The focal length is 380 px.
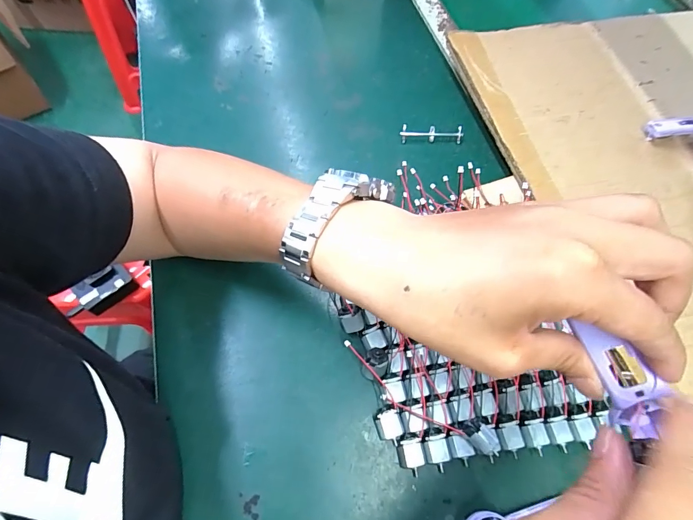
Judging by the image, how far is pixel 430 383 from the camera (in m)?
0.314

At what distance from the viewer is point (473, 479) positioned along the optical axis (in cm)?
29.3

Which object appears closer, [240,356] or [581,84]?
[240,356]

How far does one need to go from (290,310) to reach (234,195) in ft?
0.458

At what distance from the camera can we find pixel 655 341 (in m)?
0.156

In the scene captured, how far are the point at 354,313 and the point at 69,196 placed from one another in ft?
0.717

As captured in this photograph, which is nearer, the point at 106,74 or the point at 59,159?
the point at 59,159

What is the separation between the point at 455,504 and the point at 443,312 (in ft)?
0.682

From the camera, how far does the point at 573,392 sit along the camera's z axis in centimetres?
31.4

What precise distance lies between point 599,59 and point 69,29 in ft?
6.422

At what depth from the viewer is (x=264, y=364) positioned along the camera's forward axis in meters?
0.335

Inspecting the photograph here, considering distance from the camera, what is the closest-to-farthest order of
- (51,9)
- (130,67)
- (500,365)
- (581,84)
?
(500,365), (581,84), (130,67), (51,9)

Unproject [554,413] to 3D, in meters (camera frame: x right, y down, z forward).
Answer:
(0.167, 0.124, 0.307)

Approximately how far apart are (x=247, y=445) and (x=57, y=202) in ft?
0.722

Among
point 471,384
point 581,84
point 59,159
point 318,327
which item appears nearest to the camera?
point 59,159

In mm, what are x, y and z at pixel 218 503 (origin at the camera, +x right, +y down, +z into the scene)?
(-96, 182, 286)

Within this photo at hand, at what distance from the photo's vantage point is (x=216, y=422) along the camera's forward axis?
0.313m

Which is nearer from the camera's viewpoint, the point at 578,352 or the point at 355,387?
the point at 578,352

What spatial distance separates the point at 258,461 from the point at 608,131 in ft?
1.645

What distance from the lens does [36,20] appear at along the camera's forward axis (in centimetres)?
155.6

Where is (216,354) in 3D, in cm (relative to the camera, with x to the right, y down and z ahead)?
(-11.4, 8.4, 33.7)

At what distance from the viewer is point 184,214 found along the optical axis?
284 mm

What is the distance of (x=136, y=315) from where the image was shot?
62.6 centimetres
